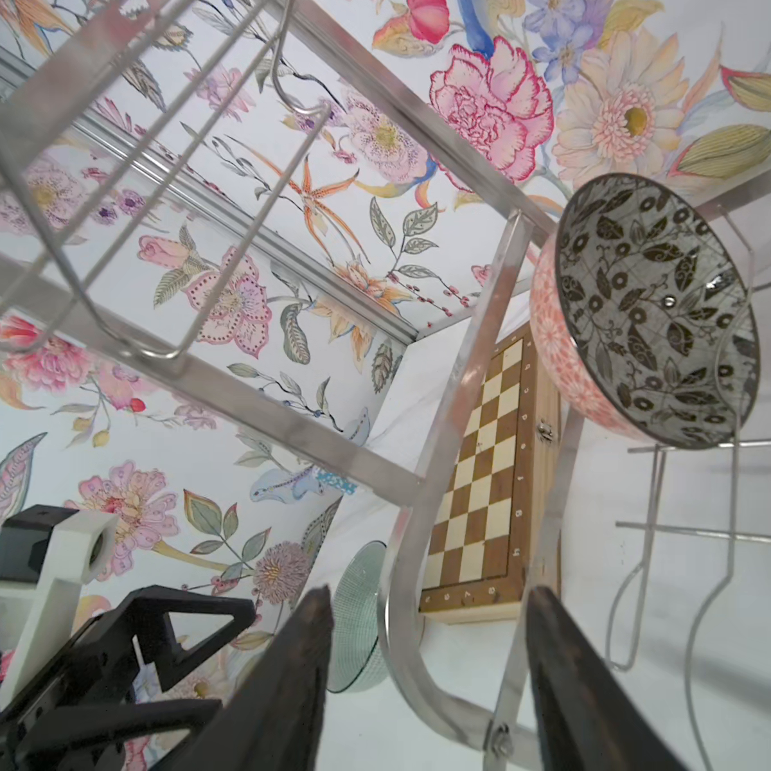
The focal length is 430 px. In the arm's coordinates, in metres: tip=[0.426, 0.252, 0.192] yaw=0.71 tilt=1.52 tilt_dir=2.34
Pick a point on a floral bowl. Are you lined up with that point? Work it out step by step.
Floral bowl: pixel (642, 317)
Going straight down, the gripper lands: right of the picture
Error right in the picture: about 0.068 m, ignoring height (the point only appears left of the landing spot because of the viewpoint)
Error up in the picture: about 0.155 m
Picture right, in the arm's axes = (cos(yaw), sin(yaw)) = (cos(0.71), sin(0.71)) = (0.758, 0.652)
Picture up, in the arm's axes = (-sin(yaw), cos(yaw)) = (-0.652, 0.758)
Move = error right * picture right + error up * picture up = 0.068 * (0.758, 0.652) + 0.155 * (-0.652, 0.758) = (-0.050, 0.162) m
Target = tip + move = (0.426, 0.252) + (-0.050, 0.162) = (0.376, 0.414) m
Length of the move = sqrt((-0.050)^2 + 0.162^2) = 0.170 m
Lined up (within 0.02 m)? 0.170 >= 0.02, so no
